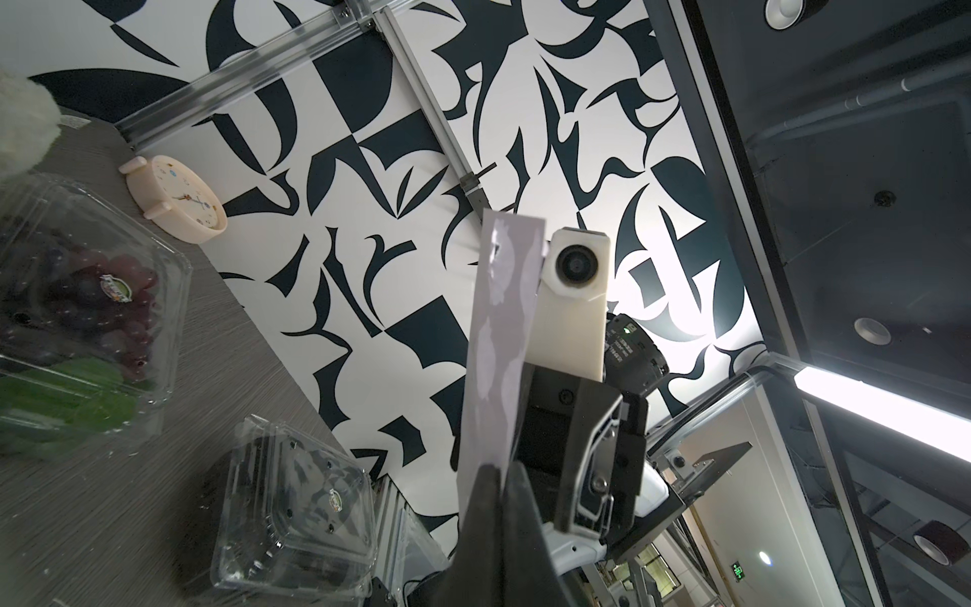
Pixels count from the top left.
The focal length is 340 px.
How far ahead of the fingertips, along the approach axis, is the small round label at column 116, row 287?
around 195 mm
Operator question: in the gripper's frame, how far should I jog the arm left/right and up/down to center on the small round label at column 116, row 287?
left: 320 mm, down: 38 mm
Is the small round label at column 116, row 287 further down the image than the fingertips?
no
